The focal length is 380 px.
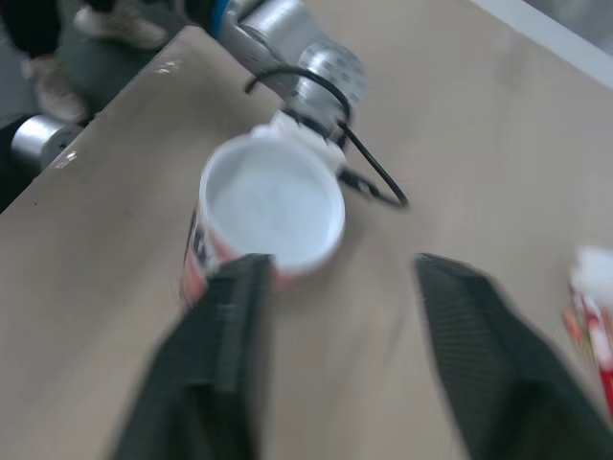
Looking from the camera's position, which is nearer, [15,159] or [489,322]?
[489,322]

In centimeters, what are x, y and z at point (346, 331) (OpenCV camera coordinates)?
(3.0, 7.9, 29.1)

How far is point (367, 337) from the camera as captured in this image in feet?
0.96

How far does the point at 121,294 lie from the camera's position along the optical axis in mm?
253

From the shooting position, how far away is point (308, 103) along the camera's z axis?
266mm

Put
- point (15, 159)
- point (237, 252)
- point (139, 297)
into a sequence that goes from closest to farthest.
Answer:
1. point (237, 252)
2. point (139, 297)
3. point (15, 159)

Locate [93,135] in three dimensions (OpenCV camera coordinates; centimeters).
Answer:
(-16.9, -7.4, 29.6)

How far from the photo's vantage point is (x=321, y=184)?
0.18m

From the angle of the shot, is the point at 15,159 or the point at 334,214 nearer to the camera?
the point at 334,214

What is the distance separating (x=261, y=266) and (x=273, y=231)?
0.08 meters

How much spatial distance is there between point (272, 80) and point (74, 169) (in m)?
0.16

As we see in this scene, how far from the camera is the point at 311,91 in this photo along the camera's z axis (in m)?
0.27

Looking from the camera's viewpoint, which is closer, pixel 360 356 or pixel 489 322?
pixel 489 322

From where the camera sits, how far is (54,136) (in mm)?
320

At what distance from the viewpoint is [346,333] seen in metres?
0.29

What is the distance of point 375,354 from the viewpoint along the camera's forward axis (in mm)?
290

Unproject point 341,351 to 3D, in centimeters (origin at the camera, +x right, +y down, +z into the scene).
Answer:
(2.6, 9.2, 28.4)

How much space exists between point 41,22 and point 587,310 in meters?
1.16

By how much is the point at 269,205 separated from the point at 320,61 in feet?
0.51

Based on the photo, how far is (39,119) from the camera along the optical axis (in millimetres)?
384

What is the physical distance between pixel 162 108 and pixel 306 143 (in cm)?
17.5

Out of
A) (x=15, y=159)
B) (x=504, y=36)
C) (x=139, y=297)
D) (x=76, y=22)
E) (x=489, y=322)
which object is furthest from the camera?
(x=76, y=22)
